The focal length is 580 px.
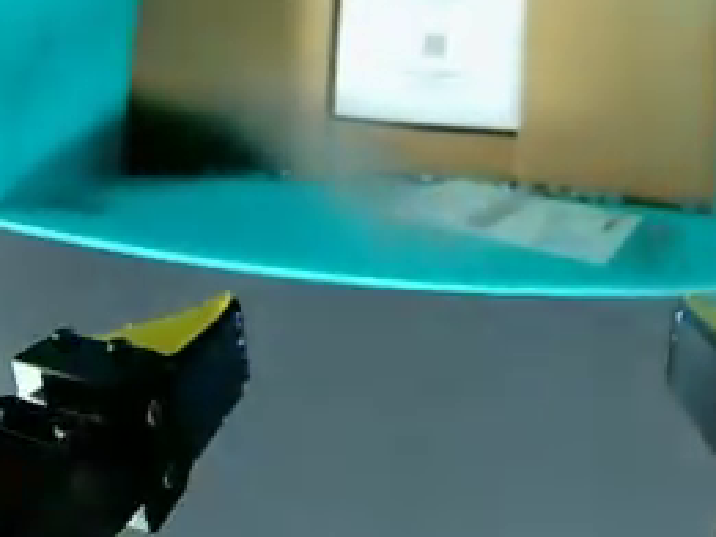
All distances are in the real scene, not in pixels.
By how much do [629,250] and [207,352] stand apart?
18.9cm

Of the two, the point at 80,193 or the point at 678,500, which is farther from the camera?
the point at 678,500

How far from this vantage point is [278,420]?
1.359ft

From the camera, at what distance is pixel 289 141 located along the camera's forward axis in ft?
1.149

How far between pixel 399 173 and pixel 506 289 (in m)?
0.166

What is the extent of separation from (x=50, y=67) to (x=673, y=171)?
0.365 meters

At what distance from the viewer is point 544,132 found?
32.2 centimetres

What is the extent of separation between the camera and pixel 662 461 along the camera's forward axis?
1.252 feet

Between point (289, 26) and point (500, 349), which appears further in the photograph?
point (500, 349)

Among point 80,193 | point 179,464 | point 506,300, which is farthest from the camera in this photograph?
point 506,300

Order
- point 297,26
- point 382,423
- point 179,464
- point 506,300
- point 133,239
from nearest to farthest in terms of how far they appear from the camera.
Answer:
point 179,464, point 133,239, point 297,26, point 506,300, point 382,423

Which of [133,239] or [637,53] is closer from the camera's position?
[133,239]

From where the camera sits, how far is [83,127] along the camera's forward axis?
0.309m

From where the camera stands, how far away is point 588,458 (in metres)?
0.388

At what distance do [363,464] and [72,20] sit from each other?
13.59 inches

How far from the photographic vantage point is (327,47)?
33.1 cm

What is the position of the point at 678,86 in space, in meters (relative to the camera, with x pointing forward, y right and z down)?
(0.298, 0.192, -0.103)

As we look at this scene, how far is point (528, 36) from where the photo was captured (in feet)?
1.010

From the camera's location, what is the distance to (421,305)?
37.0cm

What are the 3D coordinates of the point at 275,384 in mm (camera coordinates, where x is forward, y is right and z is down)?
(405, -59, 84)

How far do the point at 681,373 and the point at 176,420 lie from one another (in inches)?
3.67

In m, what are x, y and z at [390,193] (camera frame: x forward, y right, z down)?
(0.319, 0.018, -0.042)

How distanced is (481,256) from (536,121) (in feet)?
0.454
